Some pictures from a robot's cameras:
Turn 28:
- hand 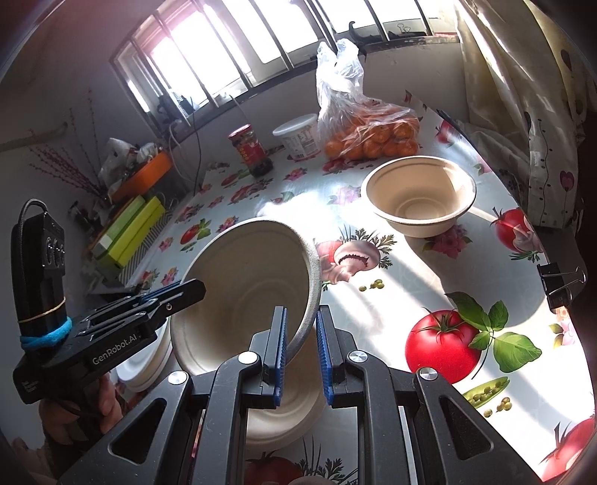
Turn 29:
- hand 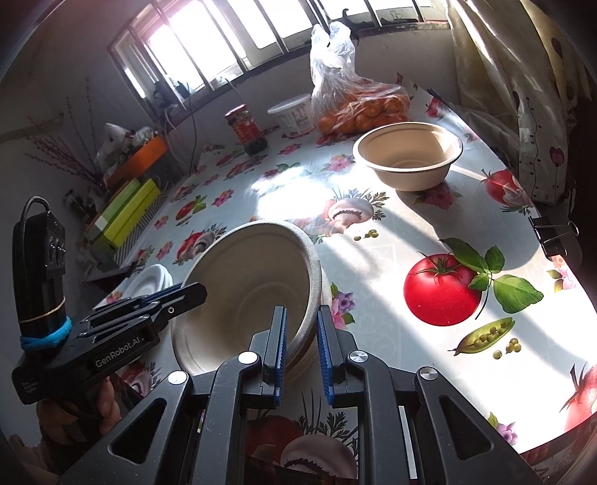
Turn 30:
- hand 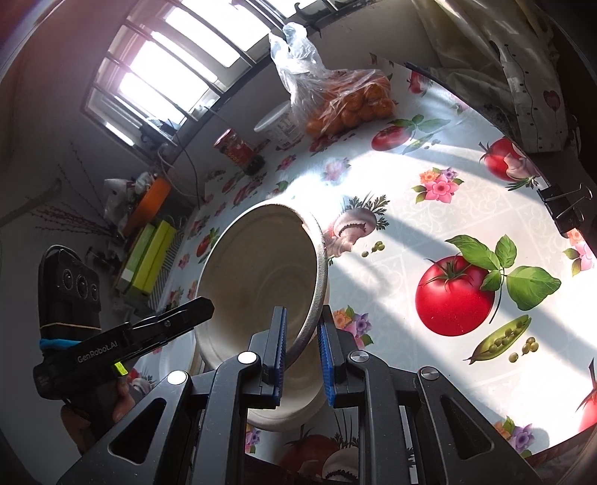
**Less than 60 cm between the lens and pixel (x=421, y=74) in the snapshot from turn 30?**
Yes.

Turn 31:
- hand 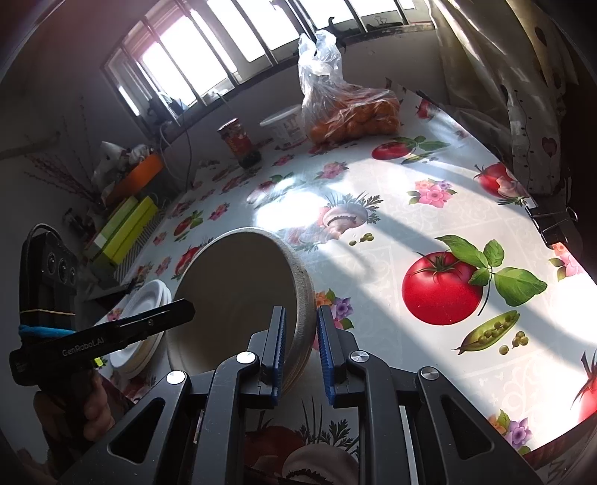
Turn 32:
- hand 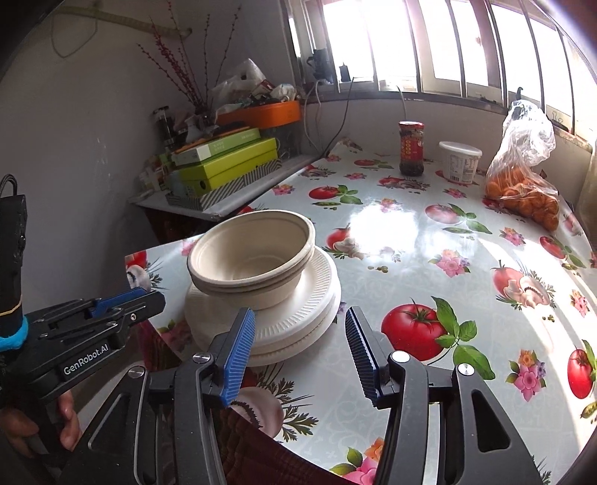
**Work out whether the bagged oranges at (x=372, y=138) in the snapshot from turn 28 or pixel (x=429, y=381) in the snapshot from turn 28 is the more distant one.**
The bagged oranges at (x=372, y=138) in the snapshot from turn 28.

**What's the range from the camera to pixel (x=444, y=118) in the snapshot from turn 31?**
28.8 cm.

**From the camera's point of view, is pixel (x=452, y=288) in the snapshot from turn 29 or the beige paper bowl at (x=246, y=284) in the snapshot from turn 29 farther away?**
The beige paper bowl at (x=246, y=284) in the snapshot from turn 29.

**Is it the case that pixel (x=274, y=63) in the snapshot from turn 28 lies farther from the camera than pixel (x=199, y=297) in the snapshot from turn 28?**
Yes.

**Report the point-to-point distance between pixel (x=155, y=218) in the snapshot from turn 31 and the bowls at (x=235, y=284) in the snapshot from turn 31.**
70.9 cm.

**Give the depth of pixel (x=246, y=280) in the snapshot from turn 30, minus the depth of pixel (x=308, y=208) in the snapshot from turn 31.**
-11.1 cm.

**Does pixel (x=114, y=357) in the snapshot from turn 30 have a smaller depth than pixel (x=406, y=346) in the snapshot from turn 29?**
Yes.

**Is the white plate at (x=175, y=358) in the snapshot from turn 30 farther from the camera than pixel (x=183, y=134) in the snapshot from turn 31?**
No.

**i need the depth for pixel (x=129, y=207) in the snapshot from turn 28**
62.6 cm.

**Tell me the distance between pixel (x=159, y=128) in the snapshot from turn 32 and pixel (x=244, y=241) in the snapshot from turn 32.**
105.3 cm.

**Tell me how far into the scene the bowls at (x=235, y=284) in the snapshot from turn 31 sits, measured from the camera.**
19.1 cm.

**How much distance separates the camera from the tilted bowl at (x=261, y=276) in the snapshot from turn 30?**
20.0 cm.

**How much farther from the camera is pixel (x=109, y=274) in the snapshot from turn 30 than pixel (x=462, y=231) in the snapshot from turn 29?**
80.2 cm.

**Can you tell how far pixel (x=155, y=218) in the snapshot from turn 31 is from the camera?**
70.8 cm.

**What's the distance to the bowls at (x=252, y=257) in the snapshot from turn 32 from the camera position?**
27.7 cm.

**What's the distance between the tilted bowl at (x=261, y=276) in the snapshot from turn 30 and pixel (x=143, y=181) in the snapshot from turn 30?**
79.2 cm.

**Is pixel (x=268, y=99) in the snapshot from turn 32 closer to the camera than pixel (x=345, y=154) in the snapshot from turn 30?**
No.

